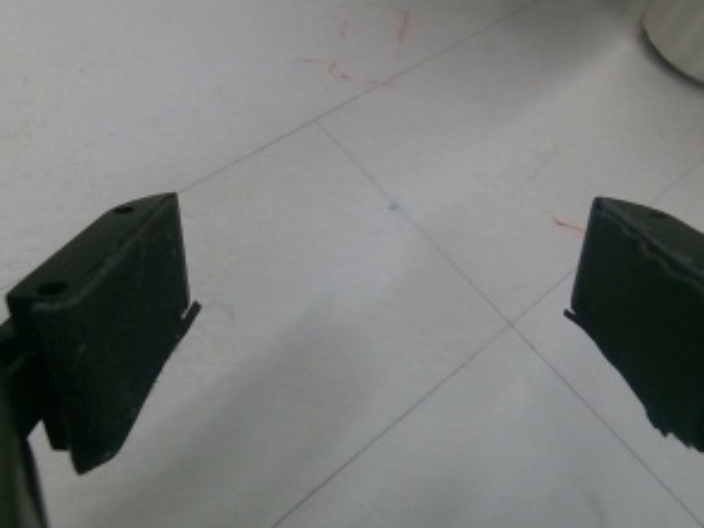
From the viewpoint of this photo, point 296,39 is 195 mm away.
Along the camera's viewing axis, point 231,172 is 164 mm out.
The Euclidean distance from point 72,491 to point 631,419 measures 142 mm.
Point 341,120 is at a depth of 178 mm.
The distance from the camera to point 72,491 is 117 mm.
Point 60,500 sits 116 mm from the camera.
